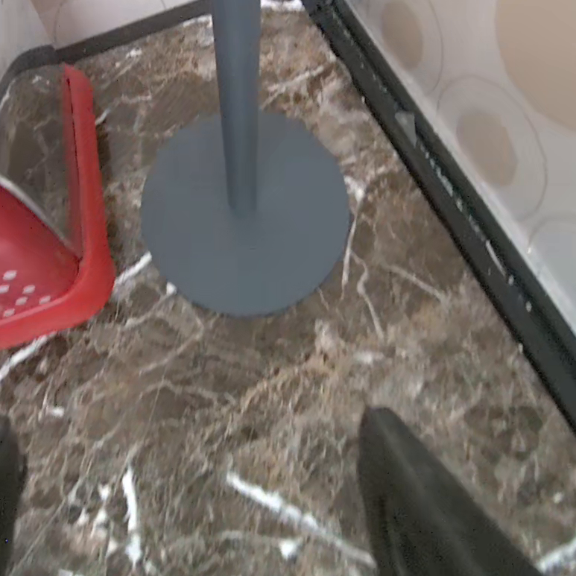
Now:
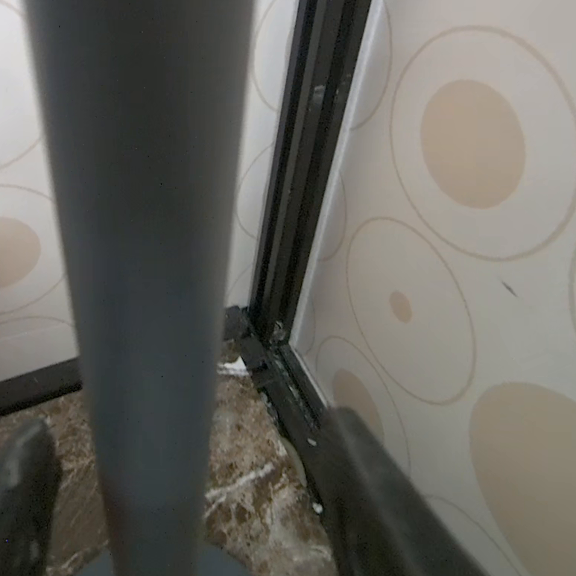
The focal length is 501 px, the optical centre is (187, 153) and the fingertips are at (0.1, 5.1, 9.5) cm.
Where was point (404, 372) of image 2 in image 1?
out of view
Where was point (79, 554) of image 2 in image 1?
[176, 125]
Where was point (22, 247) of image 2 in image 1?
out of view
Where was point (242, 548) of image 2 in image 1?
[299, 116]
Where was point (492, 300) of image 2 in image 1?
out of view
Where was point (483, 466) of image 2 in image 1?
[504, 29]
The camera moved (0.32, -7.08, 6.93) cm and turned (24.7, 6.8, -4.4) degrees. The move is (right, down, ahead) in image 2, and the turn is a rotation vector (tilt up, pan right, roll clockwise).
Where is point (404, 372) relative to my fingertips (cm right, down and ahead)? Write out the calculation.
Match in image 1: out of view, so can't triangulate
Depth ~ 31.1 cm
Right of the camera ~ 13.5 cm
Down from the camera ~ 12.7 cm
From the fingertips = (right, down, depth) - fingertips = (13.5, 12.7, 31.1) - (0.1, 5.1, 9.5) = (13.4, 7.6, 21.6) cm
If I closed now, would that point be between the fingertips? no
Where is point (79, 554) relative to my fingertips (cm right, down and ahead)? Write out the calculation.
Match in image 1: (176, 125)
Lens distortion: small, but non-square pixels can throw off triangulation
Depth ~ 27.9 cm
Right of the camera ~ -6.0 cm
Down from the camera ~ 20.9 cm
From the fingertips = (right, down, depth) - fingertips = (-6.0, 20.9, 27.9) - (0.1, 5.1, 9.5) = (-6.1, 15.8, 18.4) cm
If I closed now, would that point be between the fingertips? no
